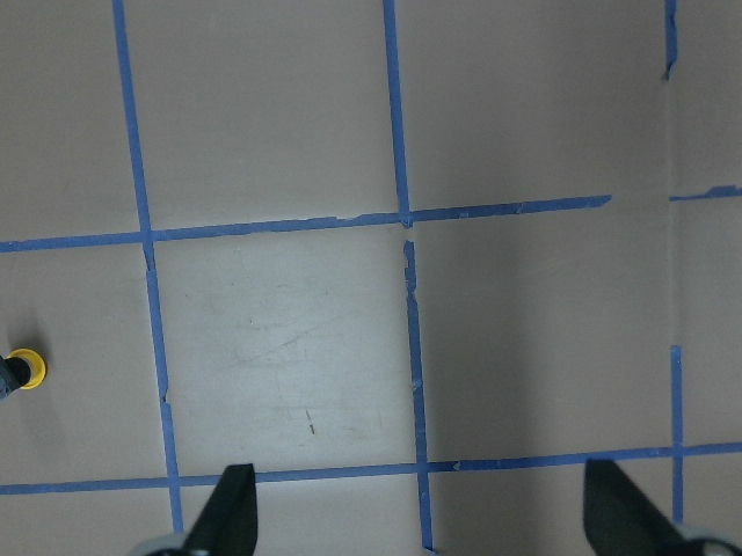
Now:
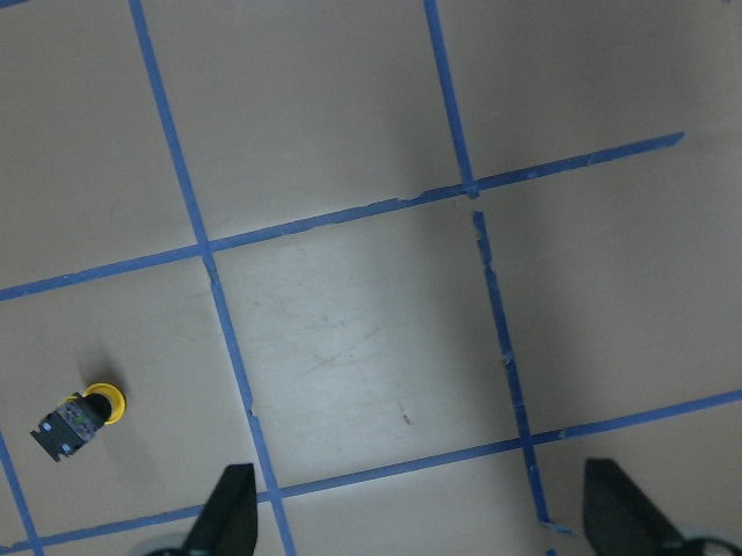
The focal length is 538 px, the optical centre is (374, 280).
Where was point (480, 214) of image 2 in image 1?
[411, 244]
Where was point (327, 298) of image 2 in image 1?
[255, 301]
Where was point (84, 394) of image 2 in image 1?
[6, 356]
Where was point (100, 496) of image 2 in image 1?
[7, 458]
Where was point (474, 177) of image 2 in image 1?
[410, 208]
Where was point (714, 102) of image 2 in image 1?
[641, 175]
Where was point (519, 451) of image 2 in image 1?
[414, 476]
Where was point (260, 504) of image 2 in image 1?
[159, 489]
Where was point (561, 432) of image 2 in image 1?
[457, 464]
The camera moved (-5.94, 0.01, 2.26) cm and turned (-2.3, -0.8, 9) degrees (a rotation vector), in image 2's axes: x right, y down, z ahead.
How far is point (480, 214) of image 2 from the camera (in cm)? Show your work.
In image 1: (411, 244)
Lens distortion: small
Corrected for the turn = (411, 244) rotated by (2.3, 0.8, -9) degrees = (411, 216)
Parallax in x = 411 - 480 = -69 px
Pixels from centre = 411 - 374 = 37 px
Depth = (focal length × move right - pixels from centre × move ahead) / parallax = (538 × (-5.94) - 37 × 2.26) / (-69) = (-3195.72 - 83.62) / (-69) = -3279.34 / (-69) = 47.5 cm
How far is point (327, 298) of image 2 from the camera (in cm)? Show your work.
In image 1: (255, 301)
Lens distortion: small
Corrected for the turn = (255, 301) rotated by (2.3, 0.8, -9) degrees = (266, 297)
Parallax in x = 266 - 327 = -61 px
Pixels from centre = 266 - 374 = -108 px
Depth = (focal length × move right - pixels from centre × move ahead) / parallax = (538 × (-5.94) - (-108) × 2.26) / (-61) = (-3195.72 - (-244.08)) / (-61) = -2951.64 / (-61) = 48.4 cm
